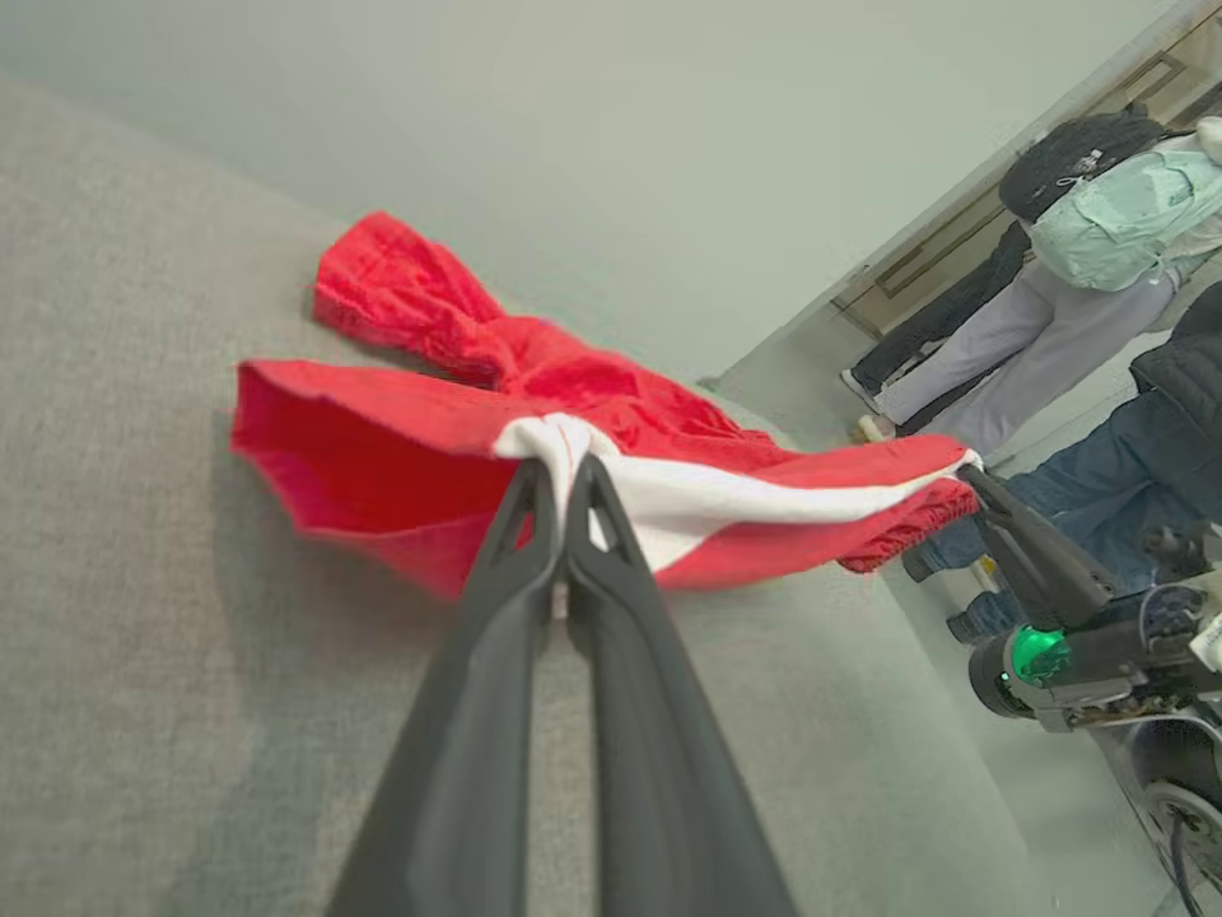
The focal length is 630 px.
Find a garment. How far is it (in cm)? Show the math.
Position in the image: (1055, 322)
Edge pixels: (990, 303), (1064, 392)
Apparent size = sqrt((1064 - 990)^2 + (392 - 303)^2) = 116 px
Real size ≈ 29.8 cm
Depth = focal length * real size / apparent size = 630 * 29.8 / 116 = 161.8 cm
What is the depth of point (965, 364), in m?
1.736
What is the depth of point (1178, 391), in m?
1.132
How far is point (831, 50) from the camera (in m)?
0.570
